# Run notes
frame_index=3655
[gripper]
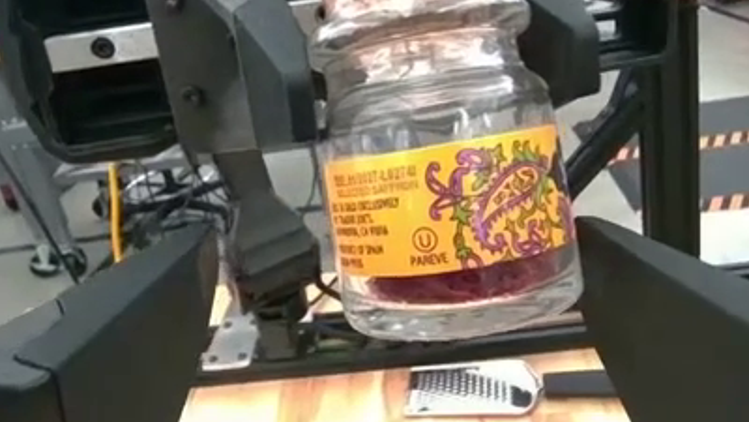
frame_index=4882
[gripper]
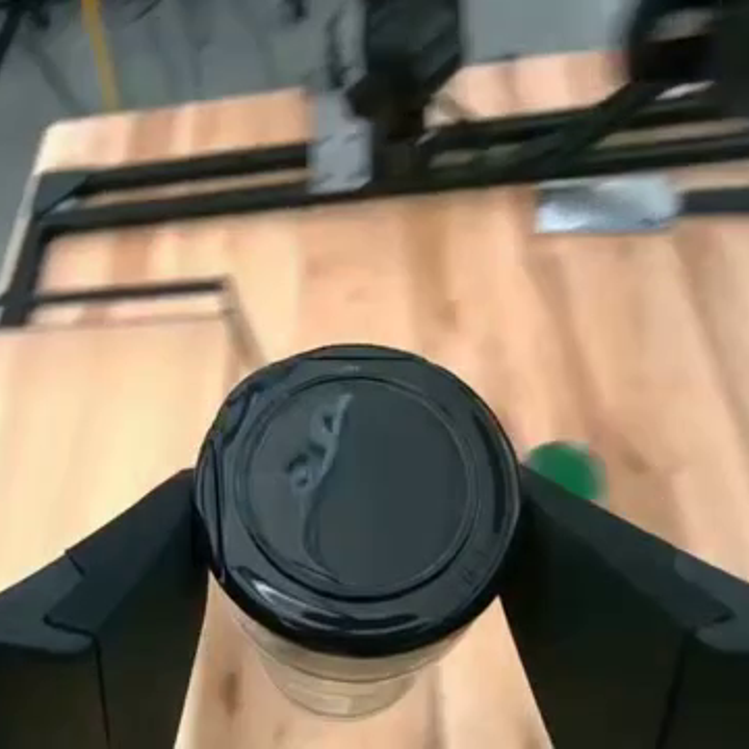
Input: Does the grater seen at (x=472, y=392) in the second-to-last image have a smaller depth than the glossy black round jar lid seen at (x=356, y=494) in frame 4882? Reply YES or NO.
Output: NO
